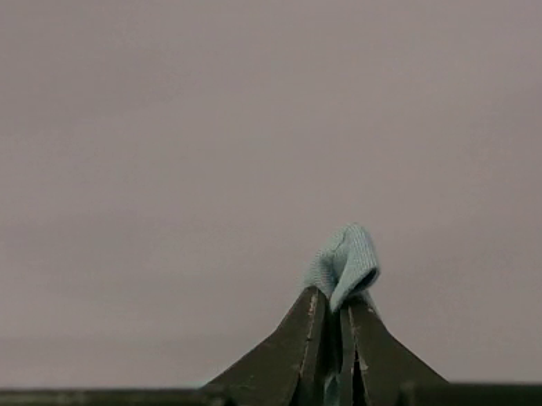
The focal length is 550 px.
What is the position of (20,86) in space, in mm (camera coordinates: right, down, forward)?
(-247, -115, 572)

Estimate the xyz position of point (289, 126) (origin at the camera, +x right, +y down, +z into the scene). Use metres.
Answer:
(0.019, -0.075, 0.539)

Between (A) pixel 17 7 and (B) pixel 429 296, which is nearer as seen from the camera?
(A) pixel 17 7

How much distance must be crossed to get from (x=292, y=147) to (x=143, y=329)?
0.347 meters

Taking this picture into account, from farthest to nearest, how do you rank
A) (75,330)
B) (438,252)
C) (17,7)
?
(75,330) → (438,252) → (17,7)

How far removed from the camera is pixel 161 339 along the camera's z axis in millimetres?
741

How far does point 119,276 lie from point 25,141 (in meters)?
0.191

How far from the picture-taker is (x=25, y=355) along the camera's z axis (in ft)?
2.668

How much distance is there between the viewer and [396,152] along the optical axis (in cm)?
53.1

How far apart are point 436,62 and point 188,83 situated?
0.232 meters

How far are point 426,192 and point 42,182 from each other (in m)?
0.421

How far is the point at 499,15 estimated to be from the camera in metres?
0.445

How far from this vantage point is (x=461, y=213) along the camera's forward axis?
21.75 inches

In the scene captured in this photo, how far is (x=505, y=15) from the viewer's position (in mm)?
444

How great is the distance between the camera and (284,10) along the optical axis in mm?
481

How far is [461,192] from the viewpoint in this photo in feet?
1.771

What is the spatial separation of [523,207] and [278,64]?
0.285 meters

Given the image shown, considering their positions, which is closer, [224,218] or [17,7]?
[17,7]

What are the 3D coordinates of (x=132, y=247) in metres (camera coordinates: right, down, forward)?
(-0.162, 0.054, 0.662)

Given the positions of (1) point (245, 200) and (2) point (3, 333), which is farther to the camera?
(2) point (3, 333)

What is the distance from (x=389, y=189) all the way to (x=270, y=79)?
16.3 cm

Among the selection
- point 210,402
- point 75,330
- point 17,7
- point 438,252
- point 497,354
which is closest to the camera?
point 210,402

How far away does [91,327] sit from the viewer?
753 mm
